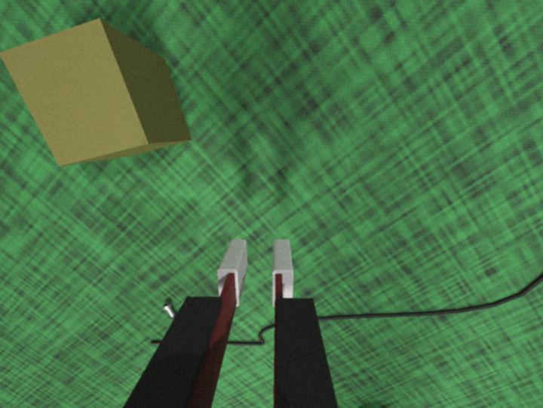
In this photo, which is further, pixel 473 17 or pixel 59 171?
pixel 59 171

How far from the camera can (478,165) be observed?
155 millimetres

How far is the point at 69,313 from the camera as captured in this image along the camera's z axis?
0.226 metres

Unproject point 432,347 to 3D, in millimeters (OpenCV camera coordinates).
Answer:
(163, 146, 213)

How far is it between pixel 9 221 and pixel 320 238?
0.931 ft

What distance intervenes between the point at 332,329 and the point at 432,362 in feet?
0.371

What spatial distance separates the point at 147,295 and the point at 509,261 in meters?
0.331

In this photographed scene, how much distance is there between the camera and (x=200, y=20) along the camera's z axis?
0.136 metres

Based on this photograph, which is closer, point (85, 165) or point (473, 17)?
point (473, 17)

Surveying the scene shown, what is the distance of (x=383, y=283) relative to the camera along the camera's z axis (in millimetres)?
192

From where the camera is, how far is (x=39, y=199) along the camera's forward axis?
0.603ft

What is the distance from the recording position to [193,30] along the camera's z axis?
13.8 cm

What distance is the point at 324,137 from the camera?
0.155 m

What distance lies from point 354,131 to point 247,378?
0.926ft

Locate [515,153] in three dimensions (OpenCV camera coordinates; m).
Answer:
(0.176, -0.037, 0.151)

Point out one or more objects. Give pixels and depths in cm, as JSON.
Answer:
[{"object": "cube", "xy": [97, 94], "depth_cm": 10.3}, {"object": "bolt", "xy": [170, 309], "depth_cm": 20.9}]

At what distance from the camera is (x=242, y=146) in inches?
6.31

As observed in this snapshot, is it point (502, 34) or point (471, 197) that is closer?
point (502, 34)
